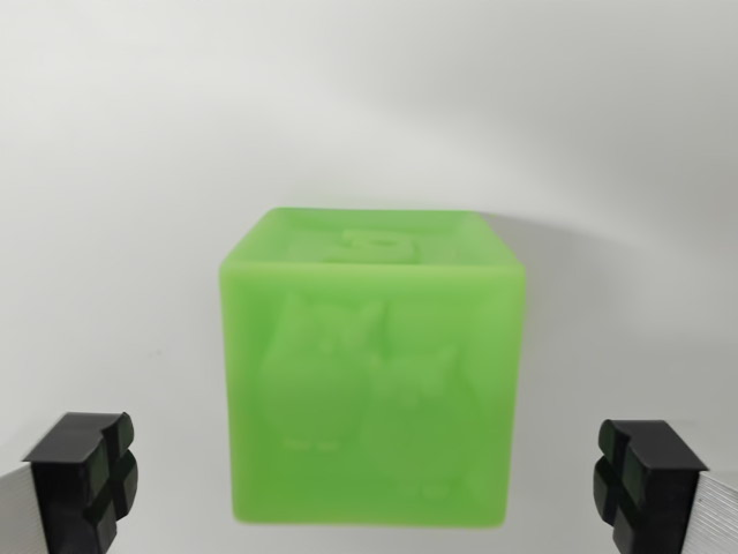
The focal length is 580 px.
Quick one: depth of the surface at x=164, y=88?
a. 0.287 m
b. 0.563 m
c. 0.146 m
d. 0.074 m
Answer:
c. 0.146 m
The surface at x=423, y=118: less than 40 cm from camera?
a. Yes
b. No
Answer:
a. Yes
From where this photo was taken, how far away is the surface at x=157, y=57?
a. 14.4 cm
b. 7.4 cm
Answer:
a. 14.4 cm
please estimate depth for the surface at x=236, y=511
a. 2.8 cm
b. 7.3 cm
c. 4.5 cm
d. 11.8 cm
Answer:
d. 11.8 cm
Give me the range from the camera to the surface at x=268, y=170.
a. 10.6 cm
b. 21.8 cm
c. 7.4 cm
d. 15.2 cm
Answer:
d. 15.2 cm
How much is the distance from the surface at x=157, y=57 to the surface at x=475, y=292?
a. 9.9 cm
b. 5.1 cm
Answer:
a. 9.9 cm
